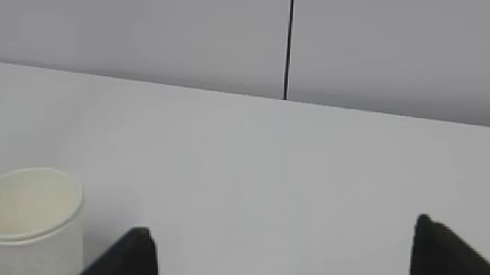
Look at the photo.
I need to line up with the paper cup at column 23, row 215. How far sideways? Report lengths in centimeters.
Left: 18.1 cm
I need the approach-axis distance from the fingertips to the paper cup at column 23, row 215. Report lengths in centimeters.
About 24.6 cm
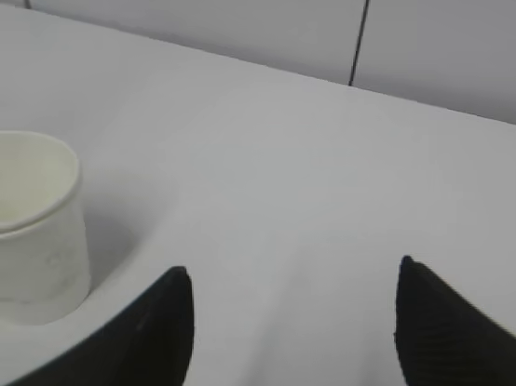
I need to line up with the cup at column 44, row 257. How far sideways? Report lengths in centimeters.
Left: 12.3 cm
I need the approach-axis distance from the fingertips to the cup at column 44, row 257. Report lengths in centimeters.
About 10.0 cm
